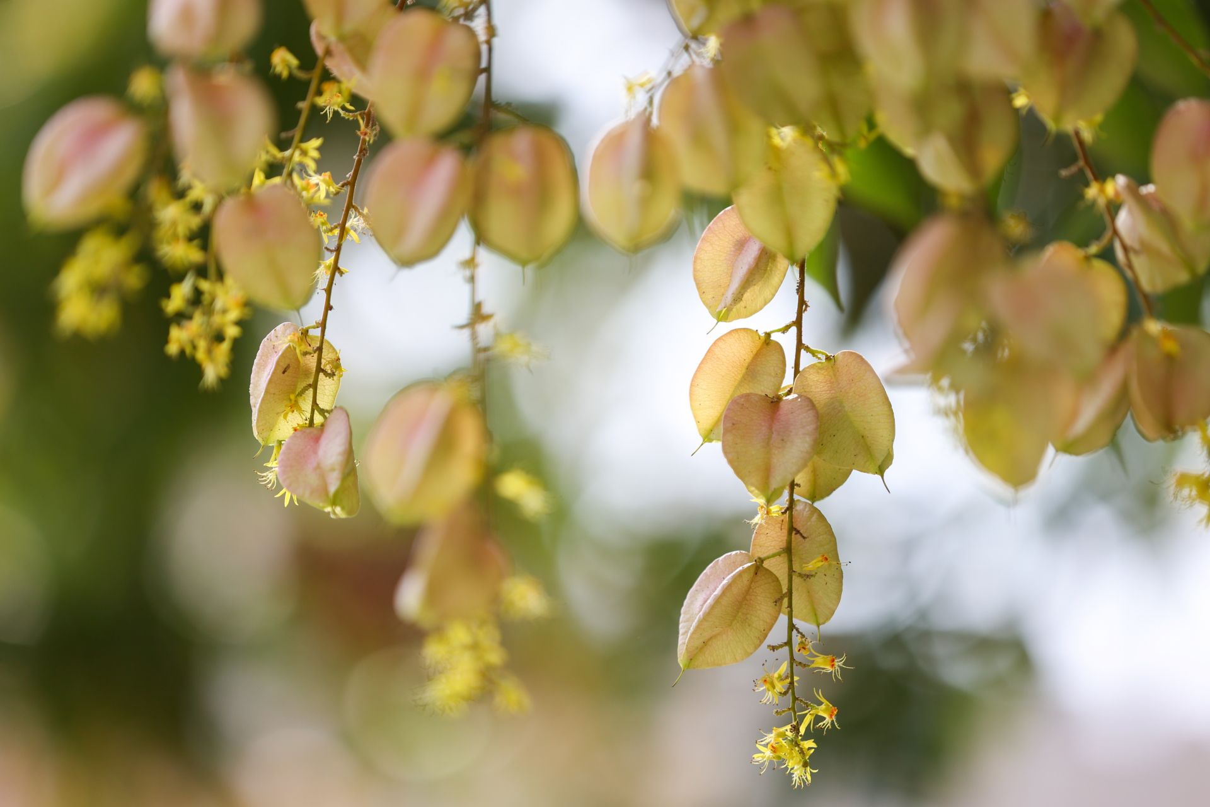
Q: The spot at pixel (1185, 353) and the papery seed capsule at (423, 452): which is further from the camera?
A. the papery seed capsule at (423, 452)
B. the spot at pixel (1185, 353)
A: B.
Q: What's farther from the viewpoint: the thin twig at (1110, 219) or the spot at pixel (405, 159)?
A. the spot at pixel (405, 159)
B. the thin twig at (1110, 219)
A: B.
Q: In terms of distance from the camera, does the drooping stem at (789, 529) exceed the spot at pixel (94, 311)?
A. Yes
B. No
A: A.
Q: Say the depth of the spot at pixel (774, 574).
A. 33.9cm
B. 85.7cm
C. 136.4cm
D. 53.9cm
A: D.
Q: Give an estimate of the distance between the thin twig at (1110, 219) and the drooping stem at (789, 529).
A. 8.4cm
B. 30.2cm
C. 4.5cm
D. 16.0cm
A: D.
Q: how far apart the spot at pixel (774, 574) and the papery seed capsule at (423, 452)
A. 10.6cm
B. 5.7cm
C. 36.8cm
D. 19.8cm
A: D.
